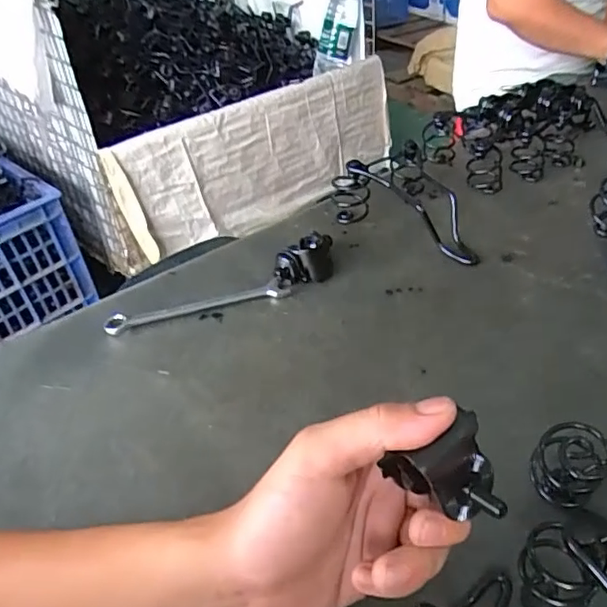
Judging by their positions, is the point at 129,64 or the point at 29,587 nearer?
the point at 29,587

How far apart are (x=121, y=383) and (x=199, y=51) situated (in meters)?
1.32

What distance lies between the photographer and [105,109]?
148.8 cm

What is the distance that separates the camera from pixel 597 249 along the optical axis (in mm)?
552

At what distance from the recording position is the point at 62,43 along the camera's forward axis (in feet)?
4.13

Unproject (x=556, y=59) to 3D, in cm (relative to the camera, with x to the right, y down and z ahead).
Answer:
(51.0, -48.9, 108.2)

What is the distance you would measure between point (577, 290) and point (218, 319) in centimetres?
35.2

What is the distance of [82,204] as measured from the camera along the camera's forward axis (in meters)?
1.59

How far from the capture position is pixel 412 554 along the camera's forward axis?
0.768ft

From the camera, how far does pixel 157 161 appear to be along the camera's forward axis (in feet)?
4.67

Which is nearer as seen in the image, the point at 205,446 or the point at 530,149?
the point at 205,446

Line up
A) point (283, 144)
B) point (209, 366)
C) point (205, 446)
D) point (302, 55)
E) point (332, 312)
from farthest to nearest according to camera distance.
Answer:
point (302, 55) → point (283, 144) → point (332, 312) → point (209, 366) → point (205, 446)

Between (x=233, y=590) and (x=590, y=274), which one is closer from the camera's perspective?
(x=233, y=590)

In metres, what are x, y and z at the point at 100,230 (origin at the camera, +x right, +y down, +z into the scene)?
(-0.515, -0.184, 1.566)

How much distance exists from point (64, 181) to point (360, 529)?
1532 mm

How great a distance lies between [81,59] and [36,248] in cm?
48.1

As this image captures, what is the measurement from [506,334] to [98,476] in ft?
1.13

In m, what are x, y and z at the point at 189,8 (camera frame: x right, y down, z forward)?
(-0.319, -0.862, 1.766)

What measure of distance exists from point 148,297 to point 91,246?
1.22 meters

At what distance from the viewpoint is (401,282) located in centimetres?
54.6

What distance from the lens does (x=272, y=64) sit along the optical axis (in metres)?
1.76

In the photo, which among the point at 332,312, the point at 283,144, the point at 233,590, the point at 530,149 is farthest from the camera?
the point at 283,144

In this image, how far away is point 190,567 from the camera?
24.5 centimetres
